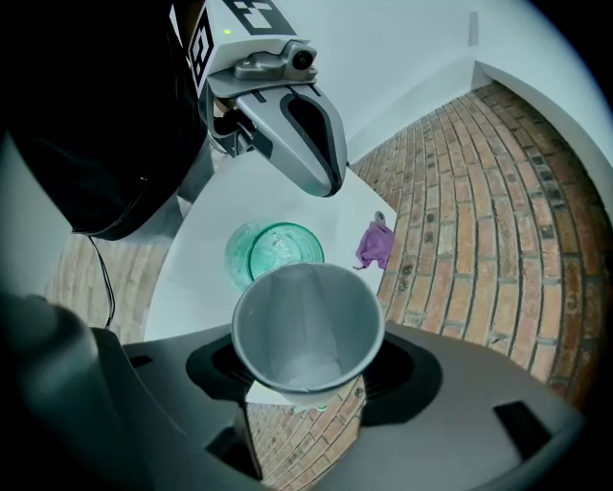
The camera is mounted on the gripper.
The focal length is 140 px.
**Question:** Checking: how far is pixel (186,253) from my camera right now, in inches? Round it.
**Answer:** Roughly 10 in.

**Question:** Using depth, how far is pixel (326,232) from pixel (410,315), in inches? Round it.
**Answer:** Roughly 14 in.

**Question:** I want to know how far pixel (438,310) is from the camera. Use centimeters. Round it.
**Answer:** Roughly 28 cm.

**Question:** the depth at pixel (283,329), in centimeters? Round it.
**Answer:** Roughly 10 cm.

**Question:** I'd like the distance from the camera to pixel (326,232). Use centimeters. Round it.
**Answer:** Roughly 40 cm.

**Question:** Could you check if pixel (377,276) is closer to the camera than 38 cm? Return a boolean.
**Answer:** False

